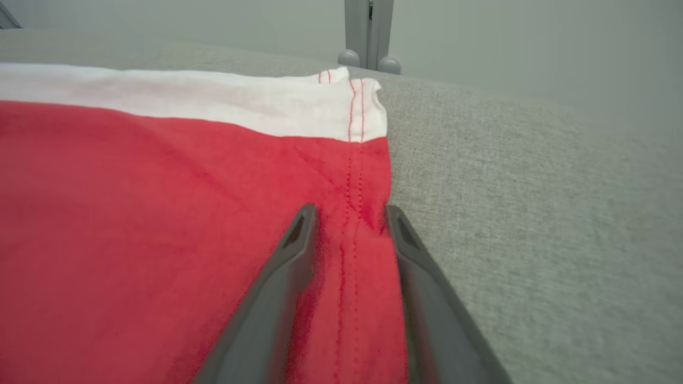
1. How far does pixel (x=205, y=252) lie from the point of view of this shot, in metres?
About 0.095 metres from the camera.
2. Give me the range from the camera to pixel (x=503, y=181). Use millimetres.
Maybe 114 millimetres.
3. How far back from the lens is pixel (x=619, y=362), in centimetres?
Roughly 7.2 centimetres.
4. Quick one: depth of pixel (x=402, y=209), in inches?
I'd say 4.1 inches.
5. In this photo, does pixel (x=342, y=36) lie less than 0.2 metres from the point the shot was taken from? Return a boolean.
False
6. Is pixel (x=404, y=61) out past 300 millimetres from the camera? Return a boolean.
True
